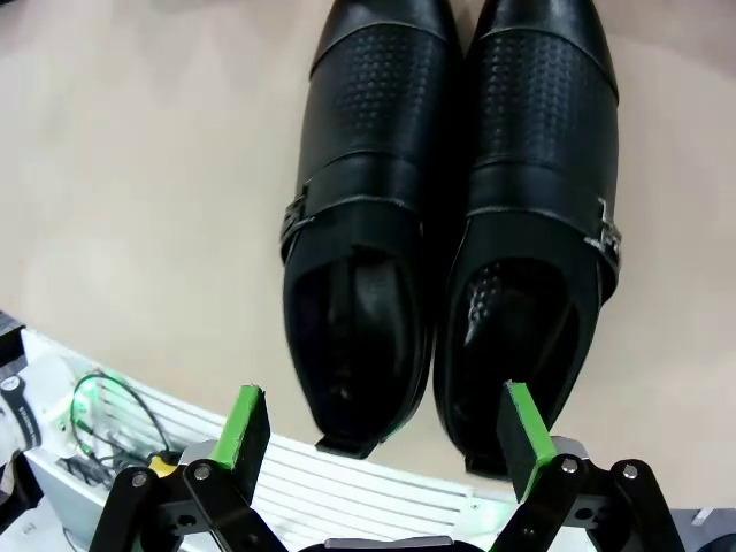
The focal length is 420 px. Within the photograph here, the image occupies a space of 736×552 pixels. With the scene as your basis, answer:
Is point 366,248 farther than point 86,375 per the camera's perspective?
No

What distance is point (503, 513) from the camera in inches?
16.65

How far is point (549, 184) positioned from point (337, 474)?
1.497ft

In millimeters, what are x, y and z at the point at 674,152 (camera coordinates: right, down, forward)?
(177, -77, 187)

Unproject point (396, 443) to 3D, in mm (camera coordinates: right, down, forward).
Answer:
(20, 115, 285)

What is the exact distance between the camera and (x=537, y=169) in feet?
0.454

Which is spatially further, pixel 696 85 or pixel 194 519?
pixel 696 85

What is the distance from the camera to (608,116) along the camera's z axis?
158mm

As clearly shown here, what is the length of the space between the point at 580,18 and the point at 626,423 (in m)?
0.251

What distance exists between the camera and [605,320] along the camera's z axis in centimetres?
22.5

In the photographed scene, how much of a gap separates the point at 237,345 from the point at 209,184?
4.66 inches

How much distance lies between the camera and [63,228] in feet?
1.050

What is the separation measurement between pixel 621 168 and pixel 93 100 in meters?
0.396

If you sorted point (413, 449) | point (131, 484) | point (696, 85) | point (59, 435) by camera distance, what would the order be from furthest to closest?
point (59, 435), point (413, 449), point (696, 85), point (131, 484)

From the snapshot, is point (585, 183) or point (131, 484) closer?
point (131, 484)

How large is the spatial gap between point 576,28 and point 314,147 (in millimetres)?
135

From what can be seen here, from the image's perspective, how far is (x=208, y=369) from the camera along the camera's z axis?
12.27 inches

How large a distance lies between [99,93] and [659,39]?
0.410m

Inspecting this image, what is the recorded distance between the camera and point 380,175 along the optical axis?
15.5cm

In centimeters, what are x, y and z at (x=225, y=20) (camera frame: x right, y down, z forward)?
(-9.7, -17.9, 23.1)

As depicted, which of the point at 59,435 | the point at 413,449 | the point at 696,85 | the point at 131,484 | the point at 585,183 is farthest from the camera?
the point at 59,435

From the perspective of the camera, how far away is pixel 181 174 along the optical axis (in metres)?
0.271

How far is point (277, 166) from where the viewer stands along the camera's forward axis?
0.251 meters
